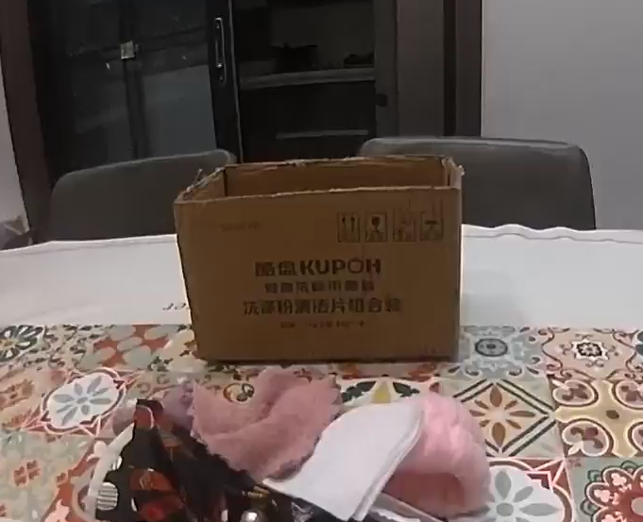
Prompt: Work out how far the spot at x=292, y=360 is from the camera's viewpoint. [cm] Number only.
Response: 50

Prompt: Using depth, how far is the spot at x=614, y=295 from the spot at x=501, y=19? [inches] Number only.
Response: 43

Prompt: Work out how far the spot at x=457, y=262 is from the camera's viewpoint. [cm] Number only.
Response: 45

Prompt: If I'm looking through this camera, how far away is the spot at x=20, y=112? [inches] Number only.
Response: 72

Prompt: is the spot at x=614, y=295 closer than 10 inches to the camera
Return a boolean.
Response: false

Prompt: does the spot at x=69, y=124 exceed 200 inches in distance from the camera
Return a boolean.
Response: false

